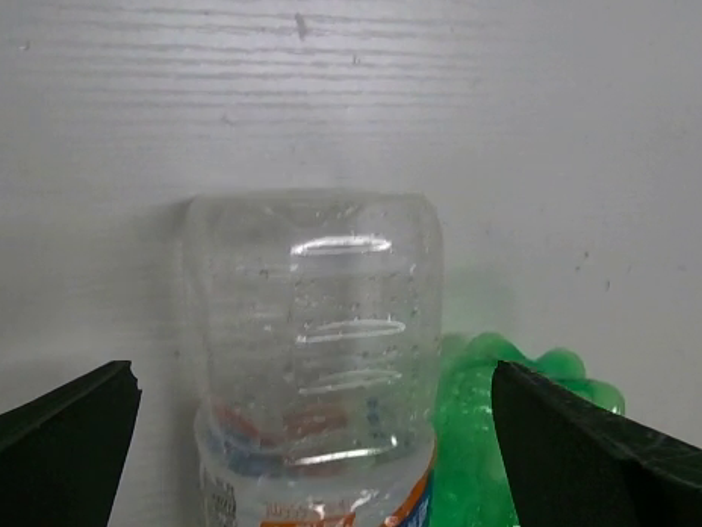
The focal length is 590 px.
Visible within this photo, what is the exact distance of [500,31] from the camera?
8.43 inches

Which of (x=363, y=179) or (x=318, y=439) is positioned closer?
(x=318, y=439)

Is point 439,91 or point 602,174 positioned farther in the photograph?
point 602,174

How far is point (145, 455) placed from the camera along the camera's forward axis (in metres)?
0.187

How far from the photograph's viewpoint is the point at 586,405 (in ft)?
0.353

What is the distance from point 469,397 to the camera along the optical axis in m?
0.183

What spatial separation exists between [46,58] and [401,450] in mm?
143

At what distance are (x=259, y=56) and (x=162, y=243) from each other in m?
0.064

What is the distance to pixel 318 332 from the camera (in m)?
0.153

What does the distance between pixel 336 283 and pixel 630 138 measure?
0.156m

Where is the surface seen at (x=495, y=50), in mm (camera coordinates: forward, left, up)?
(215, -51, 74)

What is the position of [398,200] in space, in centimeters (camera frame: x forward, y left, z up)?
(20.9, -1.6, 2.2)

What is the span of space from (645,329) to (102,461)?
233mm

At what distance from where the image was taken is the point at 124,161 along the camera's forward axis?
17.3 centimetres

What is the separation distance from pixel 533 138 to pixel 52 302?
17.5 centimetres

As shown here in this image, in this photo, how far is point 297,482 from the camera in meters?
0.143

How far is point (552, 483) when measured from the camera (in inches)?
4.21

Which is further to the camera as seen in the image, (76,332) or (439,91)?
(439,91)

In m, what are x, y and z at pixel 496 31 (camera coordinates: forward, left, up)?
(0.214, -0.051, 0.081)

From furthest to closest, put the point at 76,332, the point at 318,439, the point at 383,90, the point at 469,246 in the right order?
the point at 469,246
the point at 383,90
the point at 76,332
the point at 318,439

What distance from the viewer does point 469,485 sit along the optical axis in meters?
0.183

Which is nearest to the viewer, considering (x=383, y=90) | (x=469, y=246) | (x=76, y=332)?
(x=76, y=332)

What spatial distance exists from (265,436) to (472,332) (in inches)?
4.28
